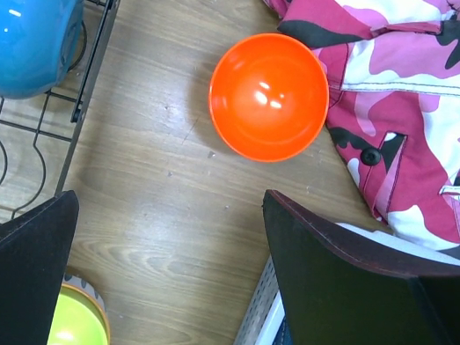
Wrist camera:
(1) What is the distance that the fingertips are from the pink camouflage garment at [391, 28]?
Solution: Approximately 0.271 m.
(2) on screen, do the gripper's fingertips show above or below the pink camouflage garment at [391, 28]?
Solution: Below.
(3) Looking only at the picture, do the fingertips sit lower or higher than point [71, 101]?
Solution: Lower.
